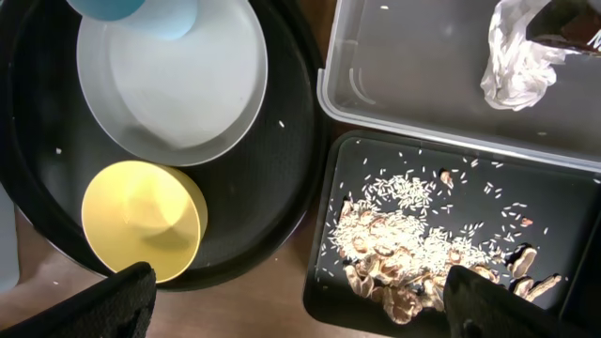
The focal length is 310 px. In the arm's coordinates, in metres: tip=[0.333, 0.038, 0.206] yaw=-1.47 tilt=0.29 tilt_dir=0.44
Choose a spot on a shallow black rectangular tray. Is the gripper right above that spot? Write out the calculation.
Shallow black rectangular tray: at (558, 191)
Going straight down, the gripper lands at: (319, 171)
Offset right in the picture ≈ 0.224 m
Offset up in the picture ≈ -0.015 m
Picture right, in the arm's axes = (cos(yaw), sin(yaw)) = (cos(-1.47), sin(-1.47)) = (0.101, -0.995)
Picture up, in the arm's axes = (-sin(yaw), cos(yaw)) = (0.995, 0.101)
Move = offset right · picture right + offset up · picture up = 0.224 · (0.101, -0.995) + (-0.015) · (0.995, 0.101) = (0.008, -0.224) m
Goal = tip + move = (0.333, 0.038) + (0.008, -0.224) = (0.341, -0.186) m
Distance to move = √(0.008² + (-0.224)²) = 0.224 m
Lined up (within 0.02 m)? 0.224 ≥ 0.02, so no
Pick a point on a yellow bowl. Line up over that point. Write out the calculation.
Yellow bowl: at (145, 205)
Going straight down, the gripper lands at: (319, 171)
Offset right in the picture ≈ -0.189 m
Offset up in the picture ≈ -0.044 m
Picture right, in the arm's axes = (cos(yaw), sin(yaw)) = (cos(-1.47), sin(-1.47)) = (0.101, -0.995)
Picture up, in the arm's axes = (-sin(yaw), cos(yaw)) = (0.995, 0.101)
Move = offset right · picture right + offset up · picture up = -0.189 · (0.101, -0.995) + (-0.044) · (0.995, 0.101) = (-0.063, 0.184) m
Goal = tip + move = (0.333, 0.038) + (-0.063, 0.184) = (0.270, 0.222) m
Distance to move = √((-0.063)² + 0.184²) = 0.194 m
Lined up already (within 0.02 m)? 0.194 ≥ 0.02, so no
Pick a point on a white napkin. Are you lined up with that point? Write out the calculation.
White napkin: at (518, 78)
Going straight down, the gripper lands at: (319, 171)
Offset right in the picture ≈ 0.151 m
Offset up in the picture ≈ 0.082 m
Picture right, in the arm's axes = (cos(yaw), sin(yaw)) = (cos(-1.47), sin(-1.47)) = (0.101, -0.995)
Picture up, in the arm's axes = (-sin(yaw), cos(yaw)) = (0.995, 0.101)
Move = offset right · picture right + offset up · picture up = 0.151 · (0.101, -0.995) + 0.082 · (0.995, 0.101) = (0.097, -0.142) m
Goal = tip + move = (0.333, 0.038) + (0.097, -0.142) = (0.430, -0.104) m
Distance to move = √(0.097² + (-0.142)²) = 0.172 m
Lined up (within 0.02 m)? 0.172 ≥ 0.02, so no
